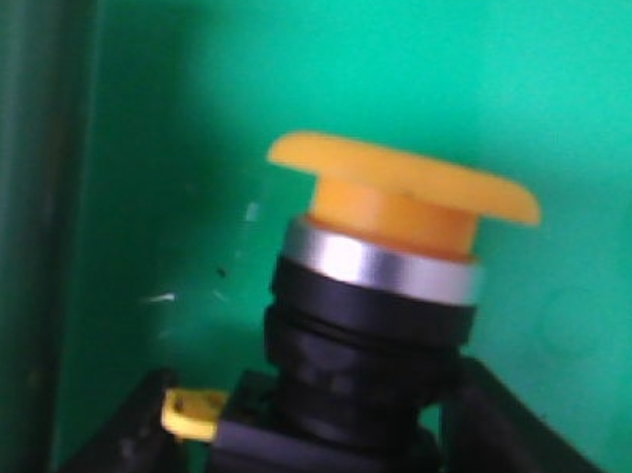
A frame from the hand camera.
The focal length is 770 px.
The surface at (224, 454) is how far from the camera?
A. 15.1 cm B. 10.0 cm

B. 10.0 cm

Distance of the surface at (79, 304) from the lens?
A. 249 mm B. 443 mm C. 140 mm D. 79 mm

C. 140 mm

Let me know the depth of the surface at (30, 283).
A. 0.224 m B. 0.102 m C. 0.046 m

B. 0.102 m

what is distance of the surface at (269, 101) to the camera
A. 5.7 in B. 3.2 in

A. 5.7 in

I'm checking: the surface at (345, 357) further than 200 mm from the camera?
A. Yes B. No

B. No

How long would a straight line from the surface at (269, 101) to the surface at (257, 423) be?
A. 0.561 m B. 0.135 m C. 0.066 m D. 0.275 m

C. 0.066 m

